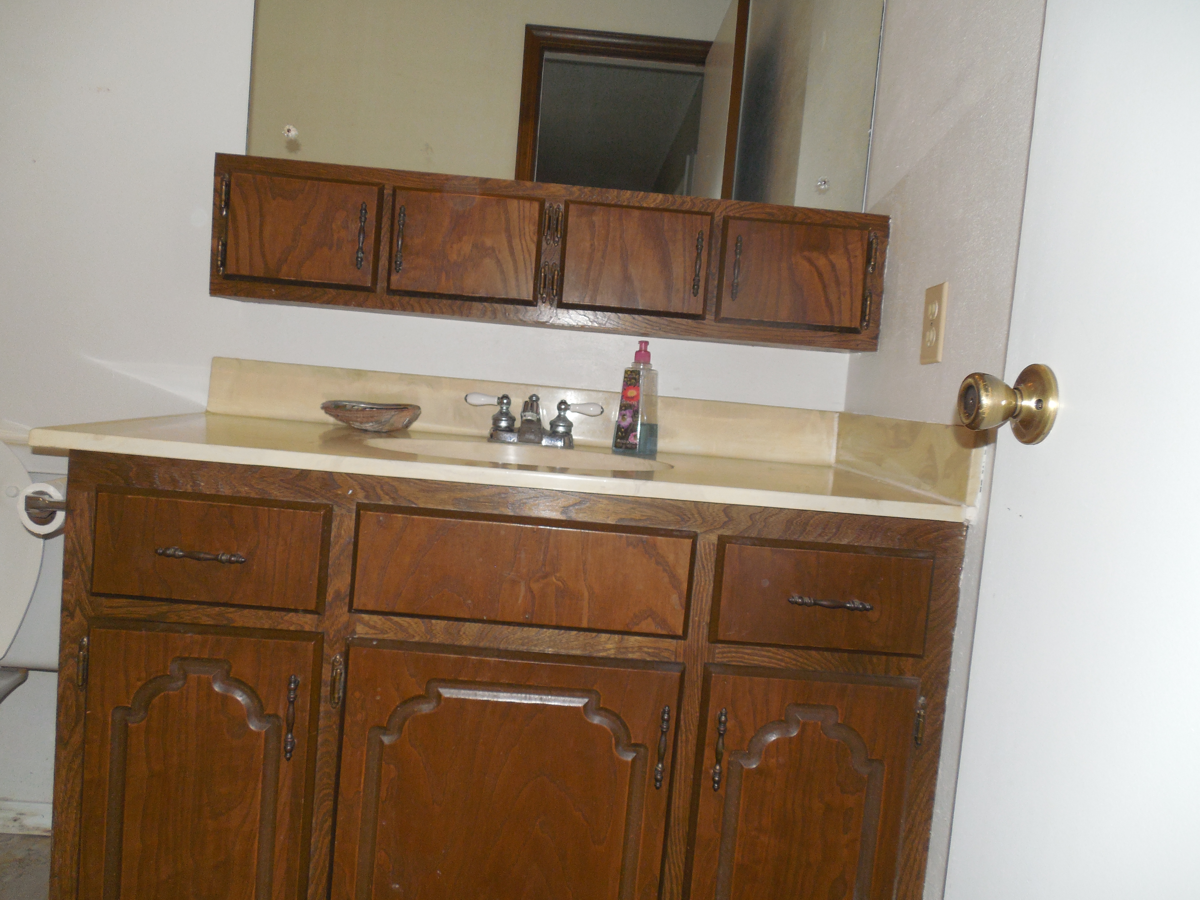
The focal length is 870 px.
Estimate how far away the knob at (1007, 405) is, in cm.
73.7
